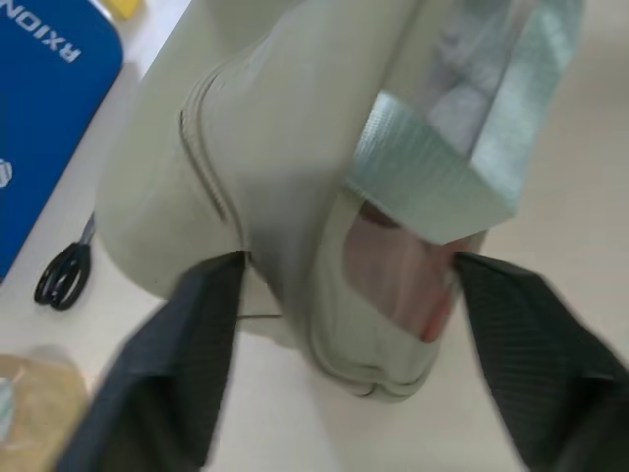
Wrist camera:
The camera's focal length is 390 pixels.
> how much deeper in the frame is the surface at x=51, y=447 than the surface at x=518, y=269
approximately 0.183 metres
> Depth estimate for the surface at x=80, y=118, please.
approximately 0.443 metres
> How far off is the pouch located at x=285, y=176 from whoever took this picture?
approximately 0.083 metres
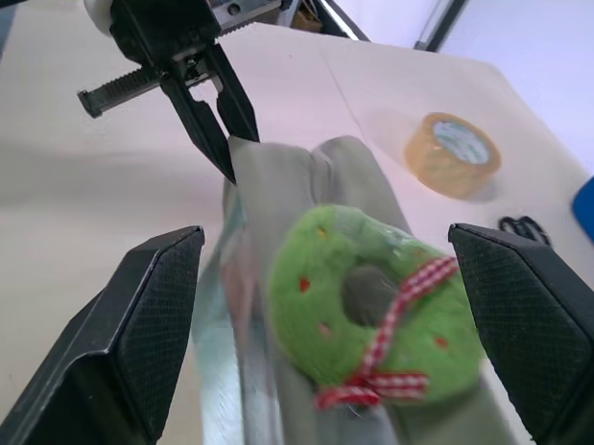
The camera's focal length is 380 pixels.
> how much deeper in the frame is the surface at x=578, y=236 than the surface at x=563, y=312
approximately 0.419 metres
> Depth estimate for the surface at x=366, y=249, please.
approximately 0.143 metres
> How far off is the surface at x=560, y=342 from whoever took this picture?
approximately 0.064 metres
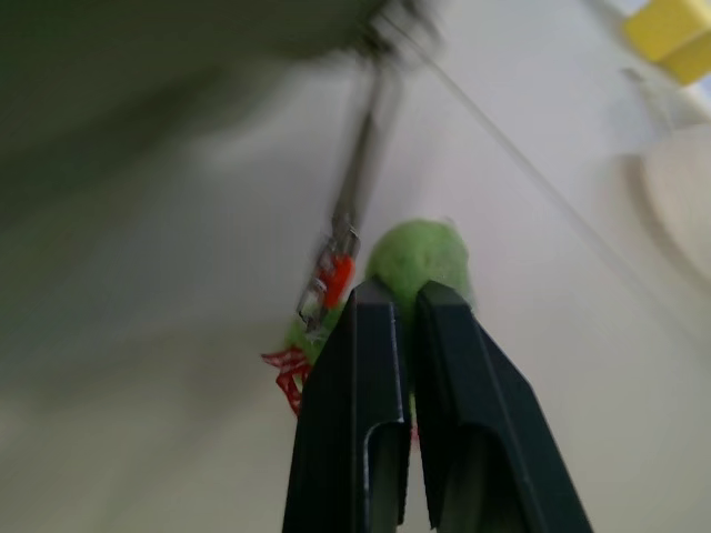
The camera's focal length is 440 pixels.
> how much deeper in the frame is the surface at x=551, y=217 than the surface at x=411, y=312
approximately 0.140 metres
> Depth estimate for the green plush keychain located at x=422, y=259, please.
approximately 0.094 metres
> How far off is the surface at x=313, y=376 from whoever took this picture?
approximately 0.068 metres
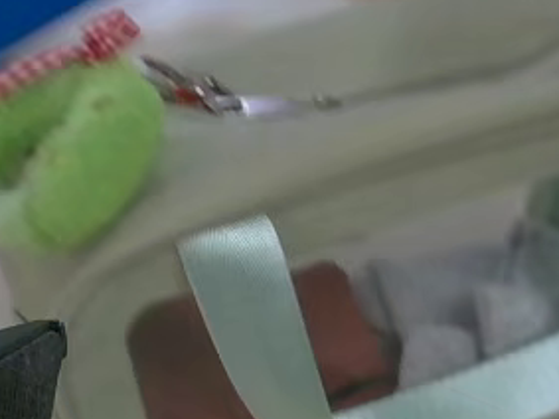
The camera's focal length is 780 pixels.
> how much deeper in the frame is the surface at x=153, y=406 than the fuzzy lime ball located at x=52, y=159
approximately 0.039 metres
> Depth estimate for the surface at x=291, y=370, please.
approximately 0.209 metres
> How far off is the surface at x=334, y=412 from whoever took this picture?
approximately 0.234 metres
